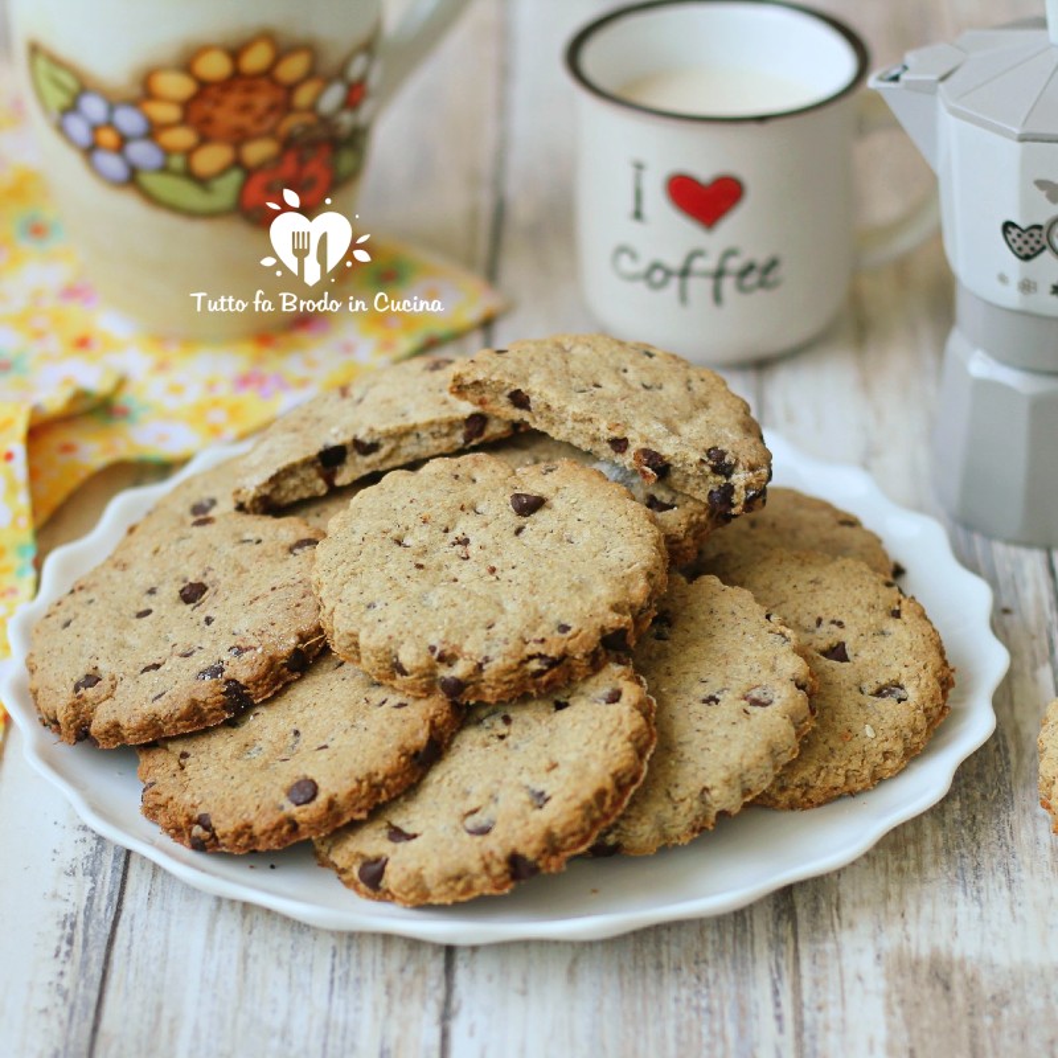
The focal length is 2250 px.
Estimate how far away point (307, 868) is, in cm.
51.0
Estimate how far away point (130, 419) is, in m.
0.668
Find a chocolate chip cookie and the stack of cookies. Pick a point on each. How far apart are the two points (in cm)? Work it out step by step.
Chocolate chip cookie: at (488, 575), depth ≈ 51.8 cm
Stack of cookies: at (491, 626), depth ≈ 50.6 cm
Offset across the image ≈ 1.1 cm
Depth offset = 51.8 - 50.6 = 1.2 cm
Straight-line distance = sqrt(offset across the image^2 + depth offset^2) = sqrt(1.1^2 + 1.2^2) = 1.6 cm
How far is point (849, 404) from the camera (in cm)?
68.2
